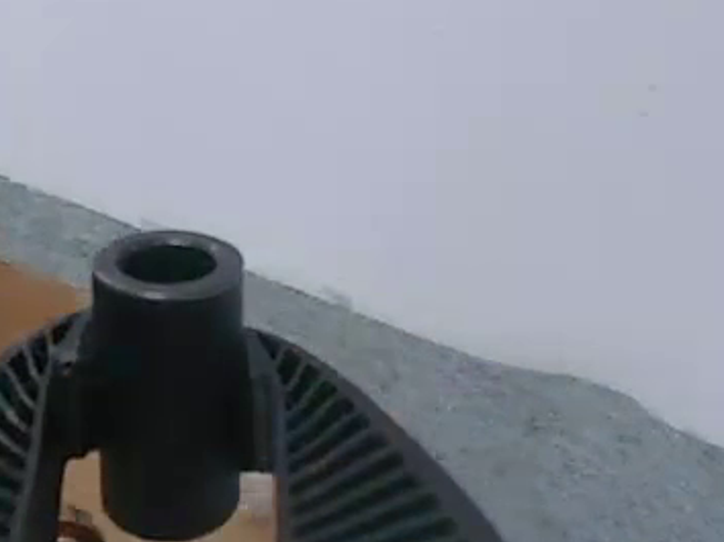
the sleeve width: 21 mm
lens-to-sleeve distance: 111 mm
the sleeve span: 39 mm
